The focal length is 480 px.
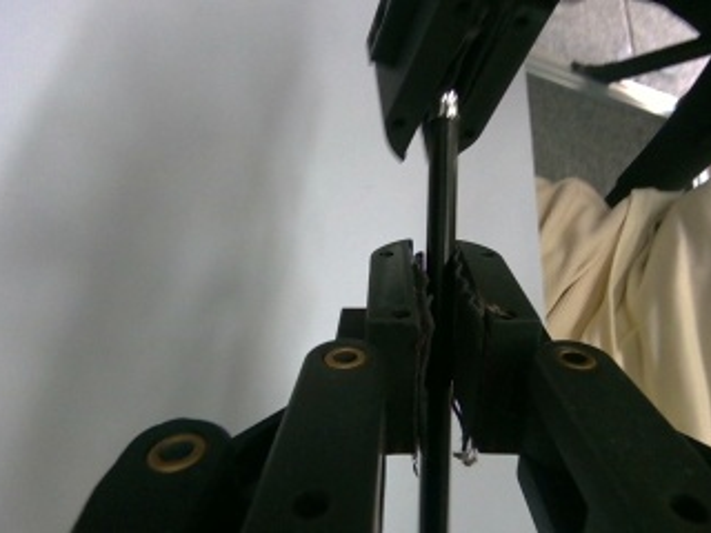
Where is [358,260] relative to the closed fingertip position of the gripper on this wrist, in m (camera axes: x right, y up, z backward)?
(-0.015, 0.010, -0.087)

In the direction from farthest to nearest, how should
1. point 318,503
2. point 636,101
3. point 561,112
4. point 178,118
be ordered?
point 636,101 → point 561,112 → point 178,118 → point 318,503

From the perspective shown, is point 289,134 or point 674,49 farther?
point 674,49

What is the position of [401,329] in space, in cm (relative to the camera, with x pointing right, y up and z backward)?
(0.7, -1.0, -7.5)

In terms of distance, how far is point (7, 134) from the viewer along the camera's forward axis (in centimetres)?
18.8

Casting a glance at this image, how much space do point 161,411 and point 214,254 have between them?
0.194 ft

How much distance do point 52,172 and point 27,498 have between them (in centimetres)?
11.2

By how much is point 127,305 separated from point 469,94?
139 millimetres

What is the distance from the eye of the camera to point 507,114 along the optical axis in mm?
255

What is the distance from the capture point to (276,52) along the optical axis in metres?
0.234

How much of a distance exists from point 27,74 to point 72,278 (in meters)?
0.091

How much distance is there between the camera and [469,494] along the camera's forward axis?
172 mm

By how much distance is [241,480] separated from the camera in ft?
0.202

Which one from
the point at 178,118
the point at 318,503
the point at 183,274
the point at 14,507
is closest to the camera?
the point at 318,503

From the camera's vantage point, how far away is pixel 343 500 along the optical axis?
0.160ft

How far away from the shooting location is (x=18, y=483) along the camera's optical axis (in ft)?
0.480

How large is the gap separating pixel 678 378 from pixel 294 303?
0.623ft

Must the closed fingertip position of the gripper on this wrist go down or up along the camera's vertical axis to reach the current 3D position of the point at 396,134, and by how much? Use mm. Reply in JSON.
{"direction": "up", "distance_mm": 32}

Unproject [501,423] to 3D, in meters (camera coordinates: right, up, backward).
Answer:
(0.024, -0.026, -0.078)

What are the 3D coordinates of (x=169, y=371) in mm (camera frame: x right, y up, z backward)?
(-62, -36, -167)

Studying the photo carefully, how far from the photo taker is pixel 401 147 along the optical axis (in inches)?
3.62

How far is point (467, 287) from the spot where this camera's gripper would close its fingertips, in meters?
0.028

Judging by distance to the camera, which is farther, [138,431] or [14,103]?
[14,103]

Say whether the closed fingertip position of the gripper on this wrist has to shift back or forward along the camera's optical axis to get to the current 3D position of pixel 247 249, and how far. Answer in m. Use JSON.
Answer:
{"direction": "forward", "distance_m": 0.078}

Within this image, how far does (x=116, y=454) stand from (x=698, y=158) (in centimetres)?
46.8

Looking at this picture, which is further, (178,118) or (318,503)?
(178,118)

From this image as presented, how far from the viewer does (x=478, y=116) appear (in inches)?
3.44
